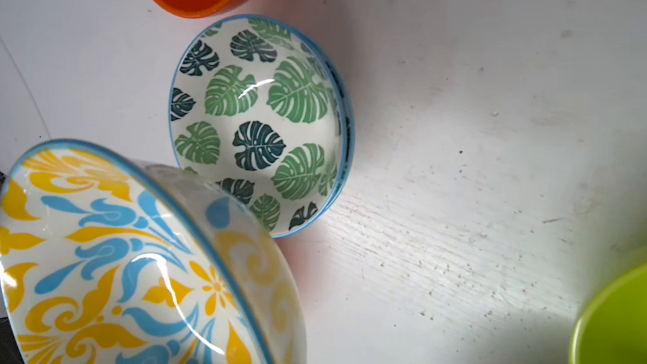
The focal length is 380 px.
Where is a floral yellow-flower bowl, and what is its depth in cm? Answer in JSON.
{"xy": [151, 292], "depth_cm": 15.2}
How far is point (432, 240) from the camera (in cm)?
25.5
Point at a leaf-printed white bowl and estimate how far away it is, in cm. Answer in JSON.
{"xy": [261, 123], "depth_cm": 24.6}
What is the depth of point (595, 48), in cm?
19.1
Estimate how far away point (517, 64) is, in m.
0.208
